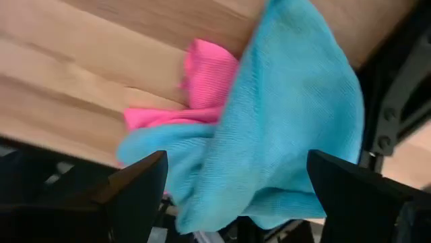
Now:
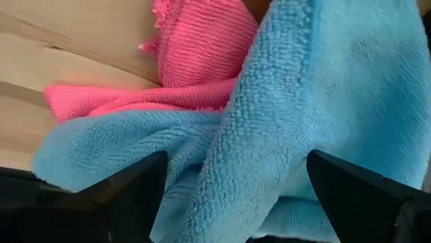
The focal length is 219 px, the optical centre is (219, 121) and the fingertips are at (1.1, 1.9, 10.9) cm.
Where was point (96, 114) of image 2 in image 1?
[151, 126]
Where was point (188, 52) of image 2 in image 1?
[204, 89]
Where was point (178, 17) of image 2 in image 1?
[196, 69]
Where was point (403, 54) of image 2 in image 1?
[340, 87]
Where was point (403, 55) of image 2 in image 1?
[340, 87]
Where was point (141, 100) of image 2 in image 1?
[177, 117]
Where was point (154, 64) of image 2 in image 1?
[185, 95]
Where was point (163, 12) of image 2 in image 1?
[188, 67]
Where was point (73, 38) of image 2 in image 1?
[141, 81]
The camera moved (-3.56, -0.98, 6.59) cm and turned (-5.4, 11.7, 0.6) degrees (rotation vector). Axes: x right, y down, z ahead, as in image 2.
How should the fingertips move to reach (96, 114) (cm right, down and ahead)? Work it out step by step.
In image 1: (151, 126)
Lens distortion: small
Without the rotation = (151, 126) rotated by (5.4, -11.7, -0.6) degrees = (98, 106)
Shift in y = 106 − 114 = -8 px, too small to triangulate
Depth by eye ≈ 12.5 cm
Right of the camera = (x − centre x) × depth / focal length = (96 − 219) × 12.5 / 219 = -7.0 cm
Down from the camera = (y − centre y) × depth / focal length = (114 − 121) × 12.5 / 219 = -0.4 cm
Offset = (right, down, depth) − fingertips = (-7.0, -0.4, 12.5) − (1.1, 1.9, 10.9) = (-8.1, -2.3, 1.6) cm
Between the fingers? no
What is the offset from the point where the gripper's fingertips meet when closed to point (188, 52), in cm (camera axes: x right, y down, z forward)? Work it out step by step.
In image 1: (204, 89)
Lens distortion: small
Without the rotation = (204, 89) rotated by (5.4, -11.7, -0.6) degrees = (157, 66)
Shift in x = 157 − 188 = -31 px
Pixels from centre = 157 − 219 = -62 px
Depth = (focal length × move right − pixels from centre × move ahead) / shift = (219 × (-3.56) − (-62) × 6.59) / (-31) = (-779.64 − (-408.58)) / (-31) = -371.06 / (-31) = 12.0 cm
Right of the camera = (x − centre x) × depth / focal length = (188 − 219) × 12.0 / 219 = -1.7 cm
Down from the camera = (y − centre y) × depth / focal length = (52 − 121) × 12.0 / 219 = -3.8 cm
Offset = (right, down, depth) − fingertips = (-1.7, -3.8, 12.0) − (1.1, 1.9, 10.9) = (-2.8, -5.7, 1.1) cm
Between the fingers? no
